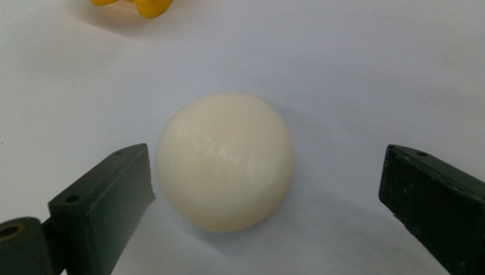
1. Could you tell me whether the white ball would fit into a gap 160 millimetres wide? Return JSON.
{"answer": true}
